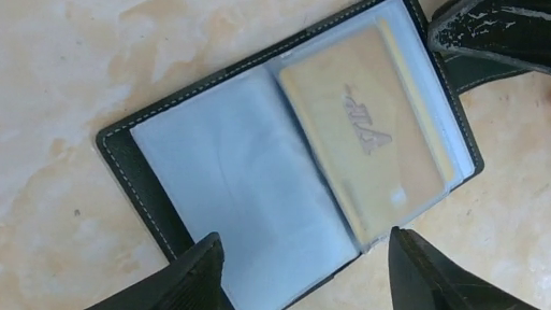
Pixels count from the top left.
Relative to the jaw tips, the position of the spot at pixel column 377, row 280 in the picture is lower.
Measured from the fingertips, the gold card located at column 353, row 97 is 8.5 centimeters away.
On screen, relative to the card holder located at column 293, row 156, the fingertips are lower.
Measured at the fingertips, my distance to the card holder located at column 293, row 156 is 6.2 centimeters.
